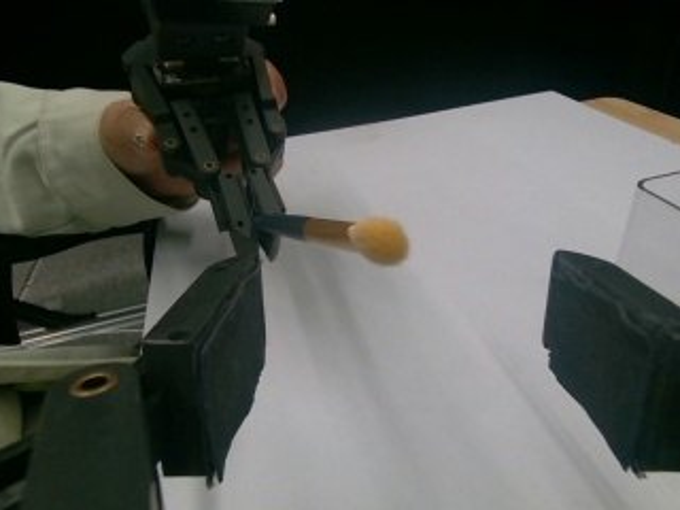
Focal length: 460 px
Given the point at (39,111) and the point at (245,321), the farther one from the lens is the point at (39,111).
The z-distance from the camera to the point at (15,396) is 311mm.
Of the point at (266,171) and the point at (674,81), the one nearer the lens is the point at (266,171).
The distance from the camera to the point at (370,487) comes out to 198mm.
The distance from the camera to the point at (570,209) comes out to 364mm.
